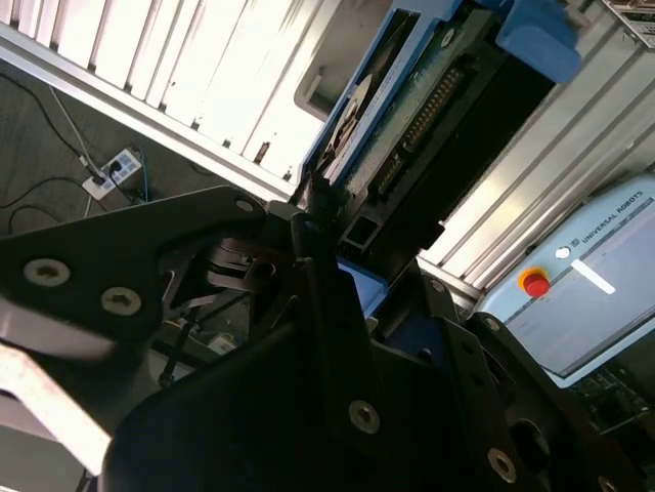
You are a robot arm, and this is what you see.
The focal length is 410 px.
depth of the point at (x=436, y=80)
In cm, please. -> around 10.5 cm
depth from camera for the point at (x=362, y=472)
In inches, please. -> around 2.4 in
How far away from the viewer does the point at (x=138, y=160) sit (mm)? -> around 1349 mm
